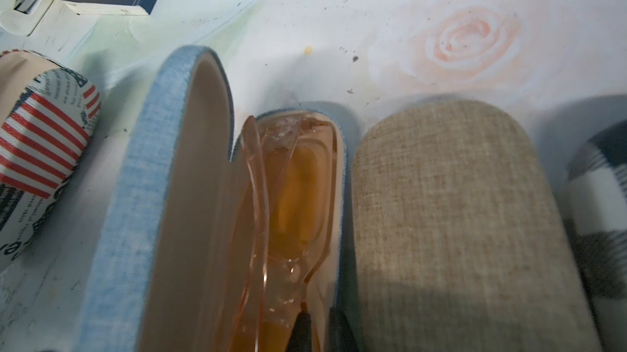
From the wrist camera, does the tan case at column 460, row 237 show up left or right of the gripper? right
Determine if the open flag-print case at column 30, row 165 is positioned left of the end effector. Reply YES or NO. YES.
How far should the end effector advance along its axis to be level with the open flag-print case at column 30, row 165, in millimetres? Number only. 79
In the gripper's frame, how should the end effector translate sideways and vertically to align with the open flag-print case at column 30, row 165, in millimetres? left by 181 and up by 24
